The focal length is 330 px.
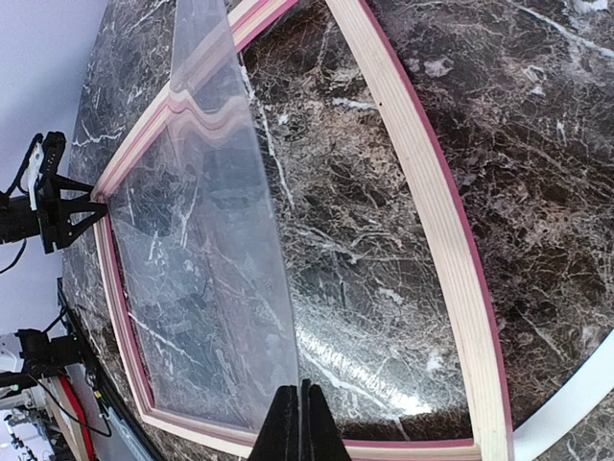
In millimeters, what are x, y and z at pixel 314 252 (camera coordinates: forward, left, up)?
(210, -10, -13)

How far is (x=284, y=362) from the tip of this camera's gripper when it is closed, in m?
0.139

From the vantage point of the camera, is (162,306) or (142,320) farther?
(142,320)

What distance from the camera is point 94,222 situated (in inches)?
15.29

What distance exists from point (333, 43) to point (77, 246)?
0.575 metres

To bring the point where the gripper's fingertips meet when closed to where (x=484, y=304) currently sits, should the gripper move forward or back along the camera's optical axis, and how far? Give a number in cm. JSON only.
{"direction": "forward", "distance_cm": 3.5}

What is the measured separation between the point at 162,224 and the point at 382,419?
267 millimetres

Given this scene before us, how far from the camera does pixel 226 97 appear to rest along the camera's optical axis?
248 millimetres

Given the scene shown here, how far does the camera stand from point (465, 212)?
6.03 inches

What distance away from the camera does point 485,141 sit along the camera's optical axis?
0.144m

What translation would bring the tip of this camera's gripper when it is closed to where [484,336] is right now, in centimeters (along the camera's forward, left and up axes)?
(3.4, -8.5, 0.4)

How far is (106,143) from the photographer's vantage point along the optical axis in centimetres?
41.6

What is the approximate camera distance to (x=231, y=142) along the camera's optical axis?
248mm

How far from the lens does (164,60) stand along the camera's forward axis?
31.5 cm

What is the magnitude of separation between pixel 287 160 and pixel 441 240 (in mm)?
119

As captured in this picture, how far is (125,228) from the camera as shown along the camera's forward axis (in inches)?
14.82

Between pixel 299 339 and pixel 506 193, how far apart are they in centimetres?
16.0

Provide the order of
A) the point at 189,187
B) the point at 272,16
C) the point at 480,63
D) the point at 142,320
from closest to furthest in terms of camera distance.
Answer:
the point at 480,63 < the point at 272,16 < the point at 189,187 < the point at 142,320

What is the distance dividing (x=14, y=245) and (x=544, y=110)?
2.894 feet

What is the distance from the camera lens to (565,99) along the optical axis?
0.116m

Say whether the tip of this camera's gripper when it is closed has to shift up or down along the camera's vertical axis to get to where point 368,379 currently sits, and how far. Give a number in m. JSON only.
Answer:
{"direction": "down", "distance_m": 0.041}

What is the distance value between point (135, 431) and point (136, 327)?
0.232m

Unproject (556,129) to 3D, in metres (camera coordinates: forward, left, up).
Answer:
(0.121, -0.127, 0.050)

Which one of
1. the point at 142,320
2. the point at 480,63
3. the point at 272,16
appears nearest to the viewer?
the point at 480,63

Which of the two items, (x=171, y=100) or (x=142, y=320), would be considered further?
(x=142, y=320)

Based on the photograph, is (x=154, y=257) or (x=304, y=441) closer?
(x=304, y=441)

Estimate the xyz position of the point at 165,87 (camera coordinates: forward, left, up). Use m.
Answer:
(0.298, 0.136, 0.147)
